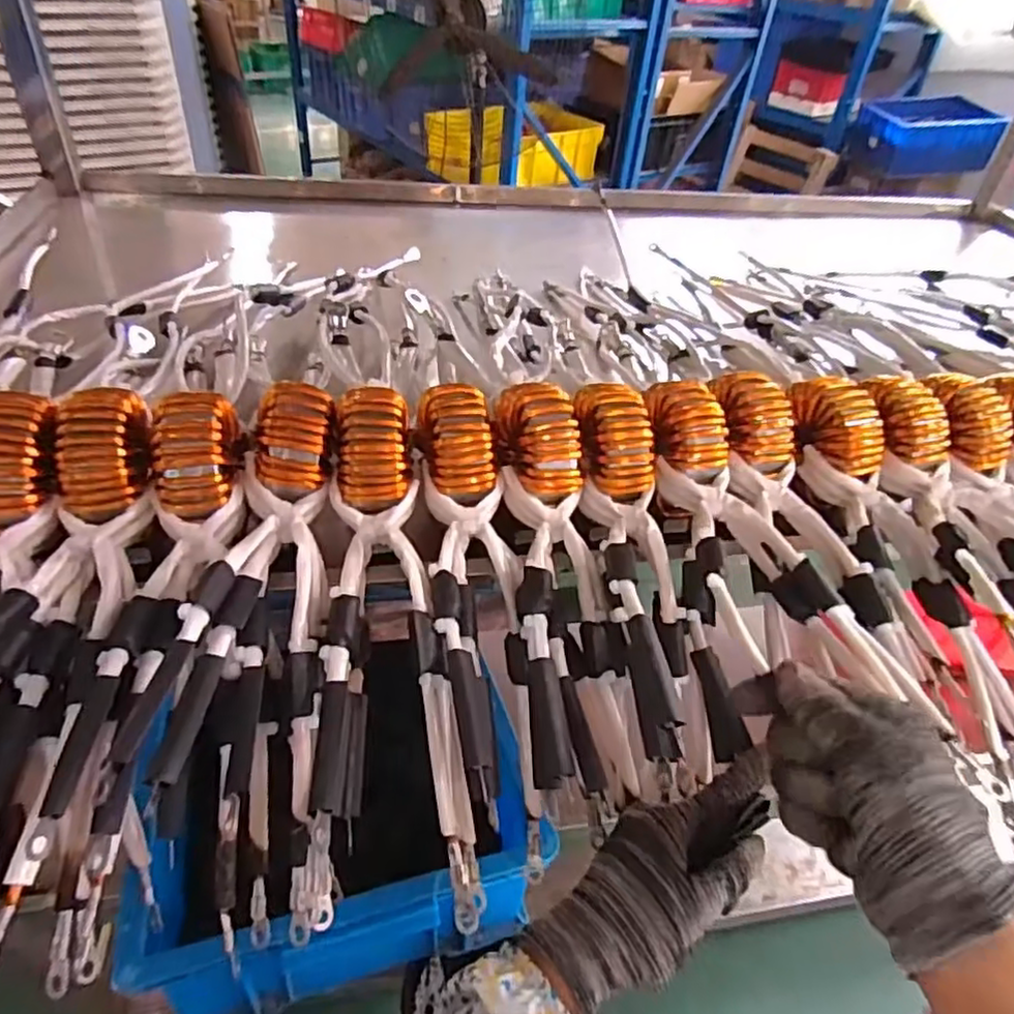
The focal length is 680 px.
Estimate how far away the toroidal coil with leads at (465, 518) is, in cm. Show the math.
Edges: (455, 382), (497, 823)
True size ≈ 24.8 cm
Size in the image = √((497 − 455)² + (823 − 382)²) = 443 px
Depth = focal length × true size ÷ size in the image = 680 × 24.8 ÷ 443 = 38.1 cm
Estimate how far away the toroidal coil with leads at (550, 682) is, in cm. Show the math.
Edges: (544, 381), (592, 841)
True size ≈ 26.5 cm
Size in the image = √((592 − 544)² + (841 − 381)²) = 462 px
Depth = focal length × true size ÷ size in the image = 680 × 26.5 ÷ 462 = 39.0 cm
